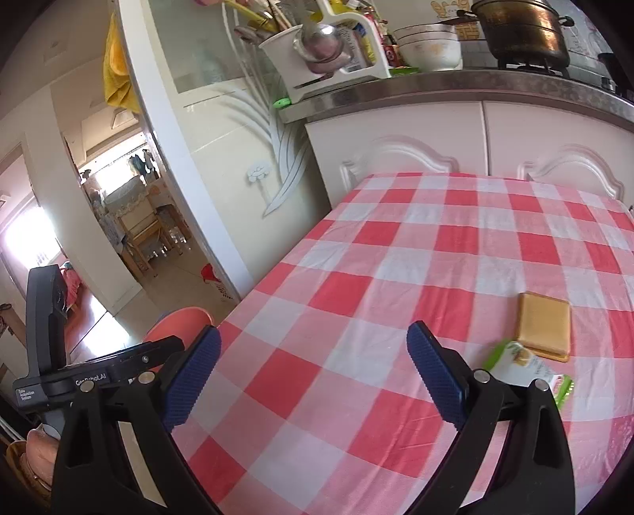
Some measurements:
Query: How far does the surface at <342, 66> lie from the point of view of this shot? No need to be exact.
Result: The depth is 37 centimetres.
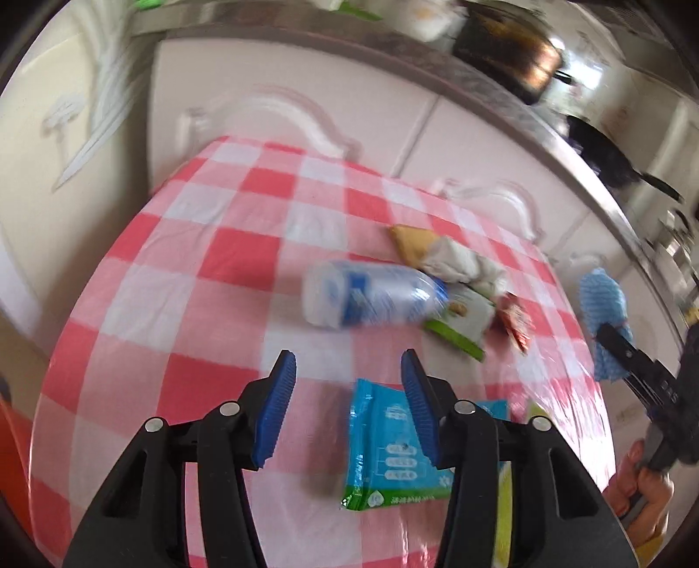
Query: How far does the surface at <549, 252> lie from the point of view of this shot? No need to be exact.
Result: The depth is 48 centimetres.
